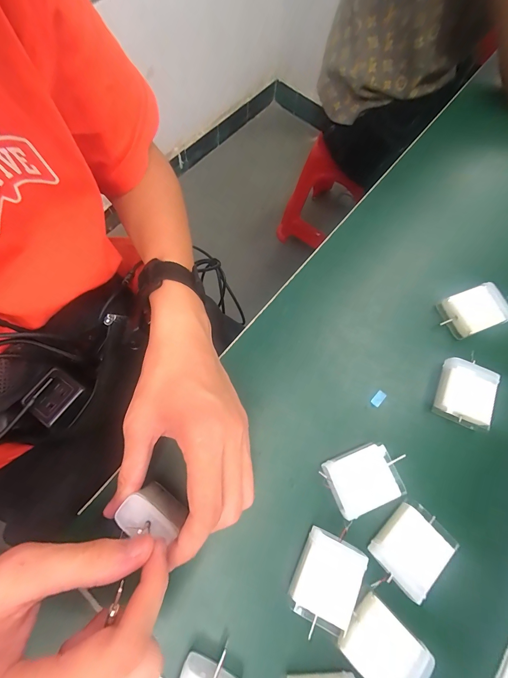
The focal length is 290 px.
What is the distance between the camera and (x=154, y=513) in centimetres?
18.3

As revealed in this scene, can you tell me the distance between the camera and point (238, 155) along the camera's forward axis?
1.26m

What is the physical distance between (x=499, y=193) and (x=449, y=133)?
104 mm

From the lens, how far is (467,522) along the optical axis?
0.24 metres

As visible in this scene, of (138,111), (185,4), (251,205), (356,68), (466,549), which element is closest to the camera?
(466,549)

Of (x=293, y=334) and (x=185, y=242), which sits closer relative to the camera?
(x=293, y=334)

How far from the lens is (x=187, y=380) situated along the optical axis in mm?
195

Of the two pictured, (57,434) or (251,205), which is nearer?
(57,434)

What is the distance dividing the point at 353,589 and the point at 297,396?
13.7cm

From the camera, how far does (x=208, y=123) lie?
119.1cm

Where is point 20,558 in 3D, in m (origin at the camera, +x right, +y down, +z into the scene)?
(-0.117, 0.110, 0.141)

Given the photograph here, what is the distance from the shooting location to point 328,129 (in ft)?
2.30

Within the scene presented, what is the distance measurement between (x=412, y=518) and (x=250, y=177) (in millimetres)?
1353

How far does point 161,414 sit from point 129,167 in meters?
0.26

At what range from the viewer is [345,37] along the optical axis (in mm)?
561

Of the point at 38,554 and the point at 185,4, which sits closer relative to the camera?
the point at 38,554

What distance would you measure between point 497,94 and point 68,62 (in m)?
0.48

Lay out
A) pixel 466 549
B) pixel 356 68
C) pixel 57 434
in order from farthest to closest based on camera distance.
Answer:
pixel 356 68 → pixel 57 434 → pixel 466 549

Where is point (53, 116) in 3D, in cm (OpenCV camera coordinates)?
(-15.0, -16.6, 20.8)

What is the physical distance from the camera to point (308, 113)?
1.29 m

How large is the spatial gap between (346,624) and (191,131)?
1.54 metres

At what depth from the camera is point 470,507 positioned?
248 millimetres

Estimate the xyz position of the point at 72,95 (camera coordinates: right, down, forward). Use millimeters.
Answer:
(-148, -197, 226)
